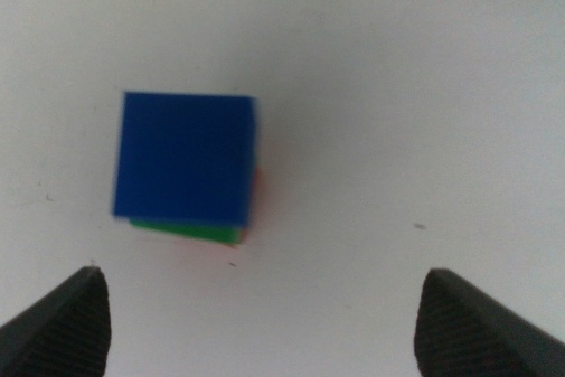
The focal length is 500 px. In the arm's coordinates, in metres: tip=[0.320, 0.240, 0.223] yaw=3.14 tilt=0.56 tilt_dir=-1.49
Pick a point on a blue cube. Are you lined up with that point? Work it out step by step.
Blue cube: pixel (185, 156)
Spot straight below the gripper: (261, 297)
Gap right in the image ≈ -0.028 m
Gap up in the image ≈ 0.056 m
Image right, in the arm's axes = (cos(yaw), sin(yaw)) = (cos(3.14), sin(3.14)) = (-1.000, 0.002)
Image up, in the arm's axes = (-sin(yaw), cos(yaw)) = (-0.002, -1.000)
Move = gap right × image right + gap up × image up = -0.028 × (-1.000, 0.002) + 0.056 × (-0.002, -1.000) = (0.028, -0.056) m
Goal = tip + move = (0.320, 0.240) + (0.028, -0.056) = (0.348, 0.184) m
Distance to move = √(0.028² + (-0.056)²) = 0.063 m
Lined up (within 0.02 m)? 0.063 ≥ 0.02, so no
